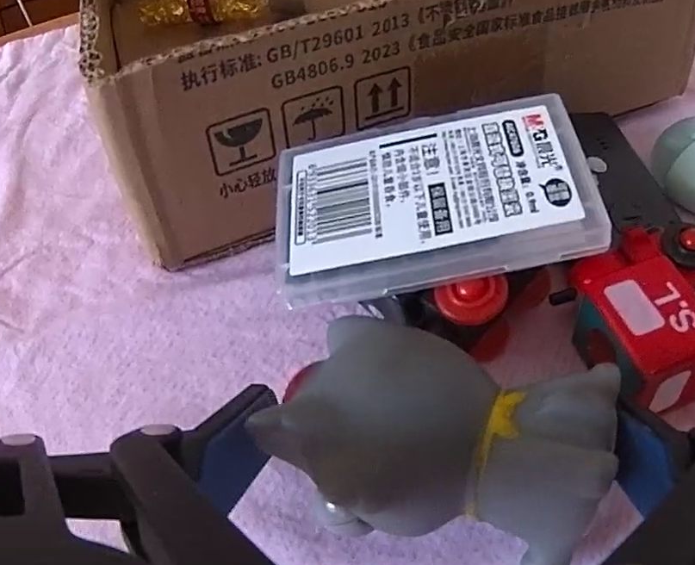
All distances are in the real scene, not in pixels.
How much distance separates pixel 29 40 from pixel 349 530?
0.361 m

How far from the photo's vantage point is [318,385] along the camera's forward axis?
126mm

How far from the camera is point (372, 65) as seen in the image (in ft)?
0.614

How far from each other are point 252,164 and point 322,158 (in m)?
0.024

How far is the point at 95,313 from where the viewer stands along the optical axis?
201 millimetres

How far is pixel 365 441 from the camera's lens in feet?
0.382

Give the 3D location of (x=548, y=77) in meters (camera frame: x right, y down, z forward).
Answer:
(0.072, -0.075, 0.219)

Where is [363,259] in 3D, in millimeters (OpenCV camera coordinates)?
(4, -6, 160)

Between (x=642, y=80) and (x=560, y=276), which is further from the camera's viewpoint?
(x=642, y=80)

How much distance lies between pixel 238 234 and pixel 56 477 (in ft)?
0.429

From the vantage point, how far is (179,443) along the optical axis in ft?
0.349

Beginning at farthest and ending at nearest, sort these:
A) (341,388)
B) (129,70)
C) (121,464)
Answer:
(129,70), (341,388), (121,464)

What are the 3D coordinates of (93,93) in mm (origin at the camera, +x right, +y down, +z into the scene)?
(-70, -49, 158)

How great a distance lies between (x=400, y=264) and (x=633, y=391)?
0.220ft

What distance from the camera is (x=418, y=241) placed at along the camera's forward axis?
0.158 m

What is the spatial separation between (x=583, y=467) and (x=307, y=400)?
5.4cm

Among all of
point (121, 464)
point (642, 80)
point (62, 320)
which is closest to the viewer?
point (121, 464)

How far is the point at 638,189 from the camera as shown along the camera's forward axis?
0.205 meters

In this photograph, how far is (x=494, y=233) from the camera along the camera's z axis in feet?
0.503

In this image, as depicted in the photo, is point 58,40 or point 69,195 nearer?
point 69,195

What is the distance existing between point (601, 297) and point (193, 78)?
0.408 feet

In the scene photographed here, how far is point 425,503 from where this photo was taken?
11.9 centimetres

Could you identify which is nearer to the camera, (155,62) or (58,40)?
(155,62)
